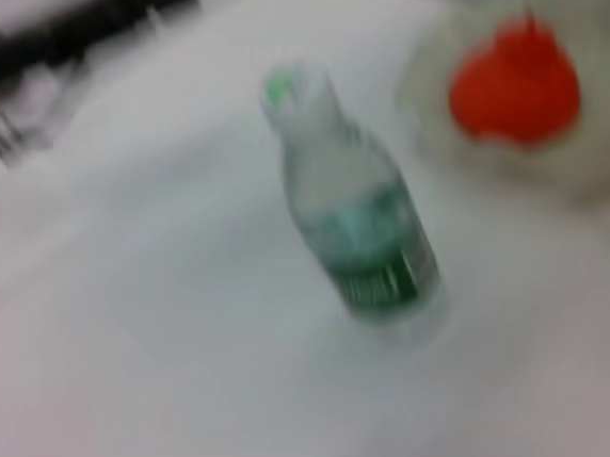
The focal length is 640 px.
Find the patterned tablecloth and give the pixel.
I can't spot any patterned tablecloth.
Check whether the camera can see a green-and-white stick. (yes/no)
No
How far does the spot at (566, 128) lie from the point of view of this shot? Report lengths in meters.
It's roughly 0.421 metres from the lens.
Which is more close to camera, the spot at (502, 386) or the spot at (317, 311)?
The spot at (502, 386) is closest.
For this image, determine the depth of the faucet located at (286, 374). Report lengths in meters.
This image doesn't seem to have a faucet in it.
